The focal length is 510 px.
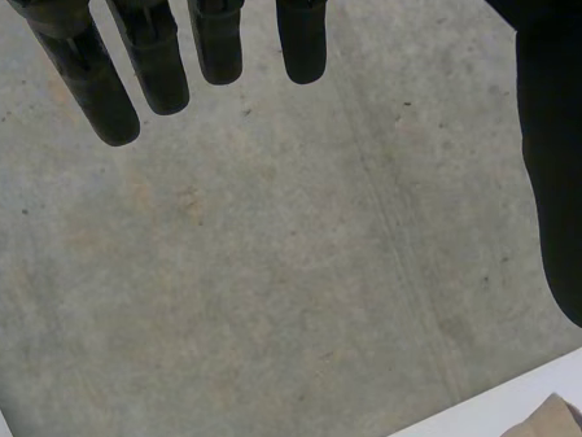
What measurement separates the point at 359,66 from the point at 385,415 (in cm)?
48.8

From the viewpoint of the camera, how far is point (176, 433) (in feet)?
2.21

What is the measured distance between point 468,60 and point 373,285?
0.34m

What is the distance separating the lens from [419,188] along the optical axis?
709 mm

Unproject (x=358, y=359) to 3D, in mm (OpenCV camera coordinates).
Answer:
(94, 198, 699)

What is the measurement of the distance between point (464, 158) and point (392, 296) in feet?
0.72

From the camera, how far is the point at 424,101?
27.95 inches

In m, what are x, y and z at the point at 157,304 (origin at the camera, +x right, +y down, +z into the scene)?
(-0.176, 0.113, 0.673)

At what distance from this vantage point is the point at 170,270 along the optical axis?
0.68m

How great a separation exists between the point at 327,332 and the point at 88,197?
361mm

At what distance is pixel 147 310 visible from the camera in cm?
67.2

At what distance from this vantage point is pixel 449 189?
0.71m

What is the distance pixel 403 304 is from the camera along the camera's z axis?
706mm

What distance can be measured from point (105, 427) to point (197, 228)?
290mm

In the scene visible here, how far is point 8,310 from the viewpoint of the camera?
2.149ft

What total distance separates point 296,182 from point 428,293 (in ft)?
0.80

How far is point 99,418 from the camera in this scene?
2.180ft

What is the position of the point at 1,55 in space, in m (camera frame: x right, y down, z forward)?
(-0.358, -0.202, 0.657)
